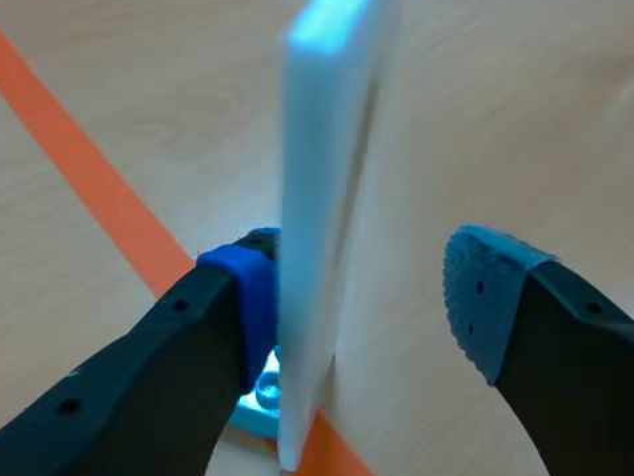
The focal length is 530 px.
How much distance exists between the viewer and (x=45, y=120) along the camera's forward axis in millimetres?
253

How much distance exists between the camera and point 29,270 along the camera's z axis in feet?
0.666

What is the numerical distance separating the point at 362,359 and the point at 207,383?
0.298 ft

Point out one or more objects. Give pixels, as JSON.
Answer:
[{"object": "card", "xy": [332, 164]}]

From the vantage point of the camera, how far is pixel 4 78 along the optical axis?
0.270 m

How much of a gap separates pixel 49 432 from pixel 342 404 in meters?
0.121

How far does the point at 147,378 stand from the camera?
0.281ft

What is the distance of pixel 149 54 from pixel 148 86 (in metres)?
0.028

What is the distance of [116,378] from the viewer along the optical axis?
3.26 inches

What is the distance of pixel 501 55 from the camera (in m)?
0.318

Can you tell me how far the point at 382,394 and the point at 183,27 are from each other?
242 millimetres

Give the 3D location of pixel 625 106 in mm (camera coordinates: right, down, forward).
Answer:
(179, -77, 296)

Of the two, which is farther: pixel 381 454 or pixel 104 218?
pixel 104 218

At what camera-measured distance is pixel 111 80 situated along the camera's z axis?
27.4cm

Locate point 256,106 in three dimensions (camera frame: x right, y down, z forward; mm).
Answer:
(-31, -68, 271)

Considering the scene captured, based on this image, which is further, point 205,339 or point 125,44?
point 125,44

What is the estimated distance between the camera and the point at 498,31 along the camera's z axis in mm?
335

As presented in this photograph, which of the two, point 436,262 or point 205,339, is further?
point 436,262
